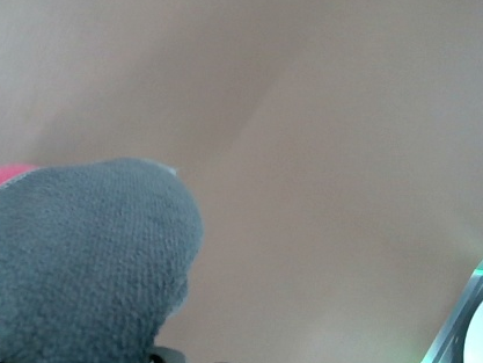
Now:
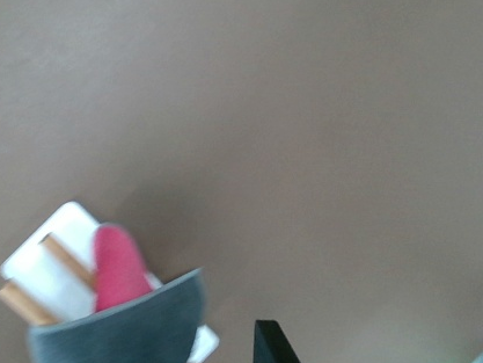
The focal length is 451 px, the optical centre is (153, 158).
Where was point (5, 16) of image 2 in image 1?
out of view
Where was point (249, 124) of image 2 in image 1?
[128, 74]
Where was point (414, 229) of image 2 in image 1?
[350, 192]
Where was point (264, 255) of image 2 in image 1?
hidden
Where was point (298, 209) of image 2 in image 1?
[208, 183]
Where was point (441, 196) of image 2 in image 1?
[376, 148]
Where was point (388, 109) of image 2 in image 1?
[303, 45]
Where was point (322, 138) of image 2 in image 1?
[227, 86]
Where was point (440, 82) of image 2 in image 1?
[358, 10]
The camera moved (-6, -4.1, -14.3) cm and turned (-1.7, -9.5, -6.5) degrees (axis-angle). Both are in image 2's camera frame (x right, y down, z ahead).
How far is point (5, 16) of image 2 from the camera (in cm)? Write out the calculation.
In image 1: out of view, so can't triangulate
Depth ≈ 46.1 cm
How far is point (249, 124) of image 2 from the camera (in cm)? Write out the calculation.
In image 1: (128, 74)
Lens distortion: small
Without the rotation = (128, 74) rotated by (1.7, 9.5, 6.5) degrees = (214, 61)
Shift in y = 61 - 124 = -63 px
Pixels from centre = 61 - 158 = -97 px
Depth = (focal length · move down - pixels from centre · move ahead) / shift = (451 · (-4.1) - (-97) · (-14.3)) / (-63) = (-1849.1 - 1387.1) / (-63) = -3236.2 / (-63) = 51.4 cm
